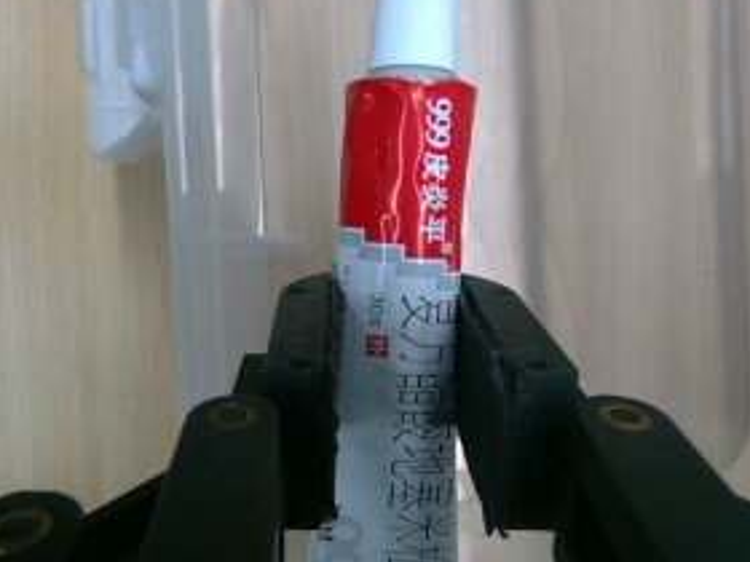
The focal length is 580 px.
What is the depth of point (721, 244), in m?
0.214
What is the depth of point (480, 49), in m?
0.210
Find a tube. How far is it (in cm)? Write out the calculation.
Position in the image: (384, 549)
Endpoints: (340, 285), (458, 288)
Apparent size = √((458 − 340)² + (288 − 285)²) = 118 px
Physical size ≈ 2.0 cm
Distance from the camera = focal length × physical size ÷ apparent size = 580 × 2.0 ÷ 118 = 9.8 cm
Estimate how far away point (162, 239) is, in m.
0.210
